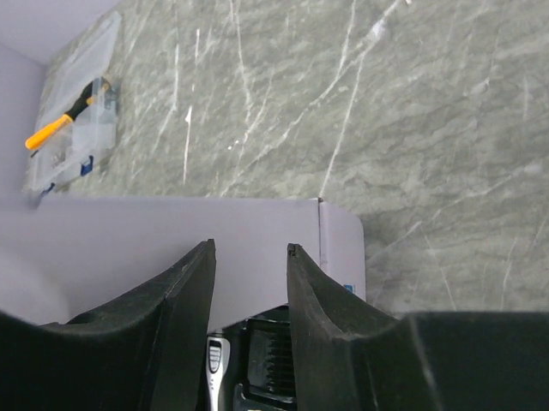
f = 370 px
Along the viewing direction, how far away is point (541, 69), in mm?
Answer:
235 mm
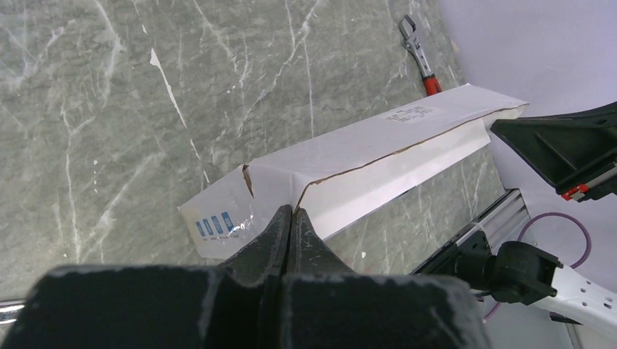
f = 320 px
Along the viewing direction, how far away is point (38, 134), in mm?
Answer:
305 mm
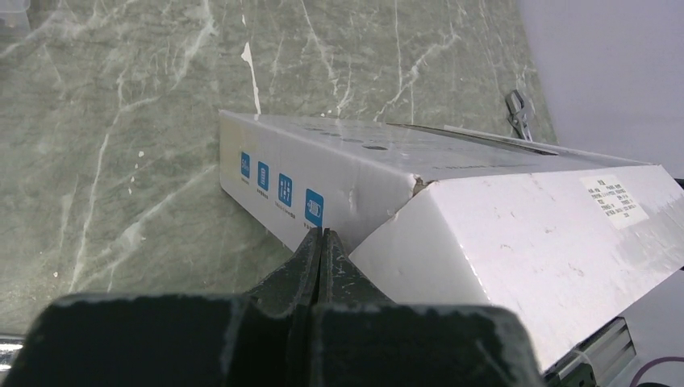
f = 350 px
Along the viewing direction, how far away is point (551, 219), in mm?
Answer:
134 mm
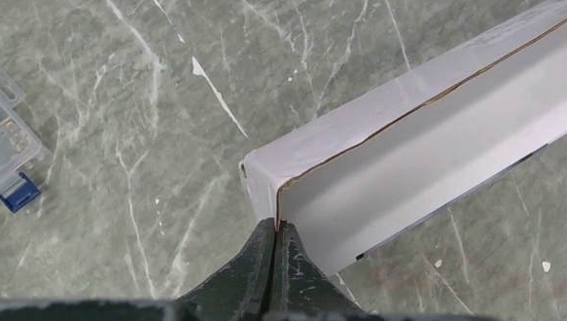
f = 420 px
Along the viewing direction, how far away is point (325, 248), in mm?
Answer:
175 mm
